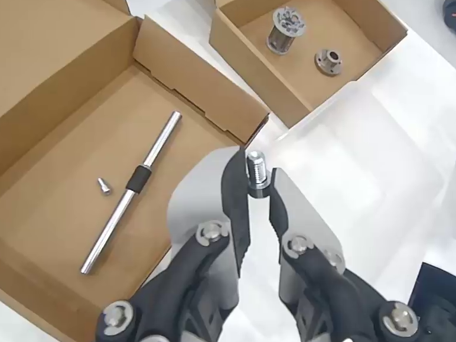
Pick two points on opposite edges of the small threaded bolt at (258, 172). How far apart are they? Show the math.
Physical span ≈ 2.2 cm
Opposite edges: (256, 151), (261, 198)
Span in pixels = √((261 − 256)² + (198 − 151)²) = 47 px
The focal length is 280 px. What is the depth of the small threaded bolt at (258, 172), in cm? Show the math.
Distance = focal length × physical span ÷ span in pixels = 280 × 2.2 ÷ 47 = 13.1 cm
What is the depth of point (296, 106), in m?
0.41
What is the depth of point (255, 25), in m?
0.51
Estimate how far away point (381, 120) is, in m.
0.49
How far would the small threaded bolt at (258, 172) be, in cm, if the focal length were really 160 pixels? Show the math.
Distance = focal length × physical span ÷ span in pixels = 160 × 2.2 ÷ 47 = 7.5 cm
